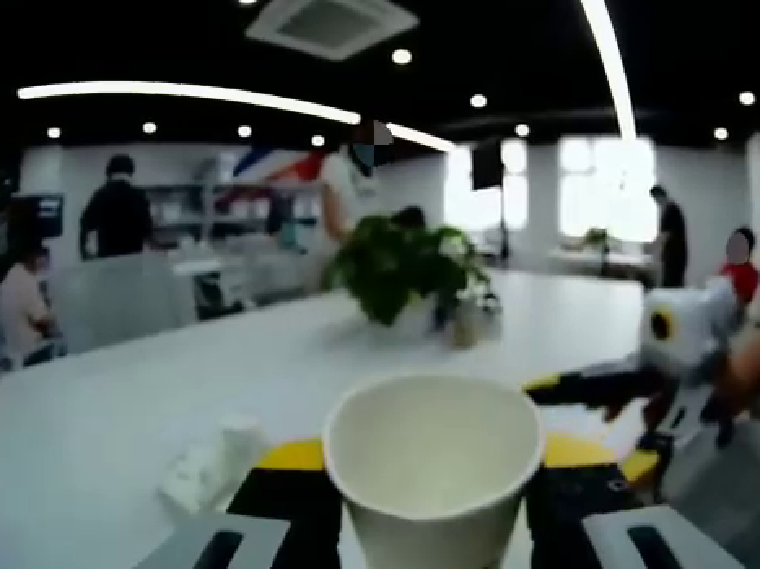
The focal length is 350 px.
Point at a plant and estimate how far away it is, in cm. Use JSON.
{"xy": [386, 265], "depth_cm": 73.0}
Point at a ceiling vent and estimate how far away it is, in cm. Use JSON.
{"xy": [326, 17], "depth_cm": 170.7}
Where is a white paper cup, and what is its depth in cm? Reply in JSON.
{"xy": [430, 456], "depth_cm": 10.6}
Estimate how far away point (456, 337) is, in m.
0.81
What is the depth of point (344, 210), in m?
1.53
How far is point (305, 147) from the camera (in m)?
5.58
